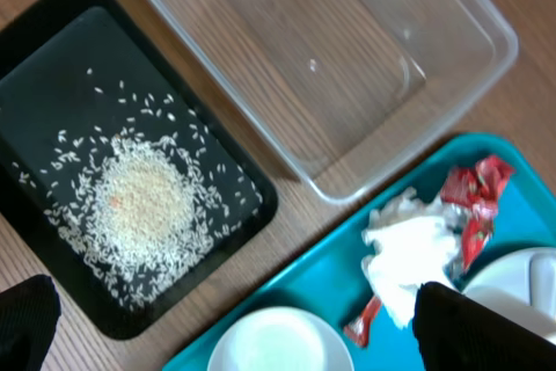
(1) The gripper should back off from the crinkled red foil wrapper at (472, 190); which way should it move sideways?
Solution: left
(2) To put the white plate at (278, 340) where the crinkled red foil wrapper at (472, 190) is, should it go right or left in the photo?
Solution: right
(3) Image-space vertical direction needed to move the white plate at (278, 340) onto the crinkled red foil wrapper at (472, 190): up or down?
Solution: up
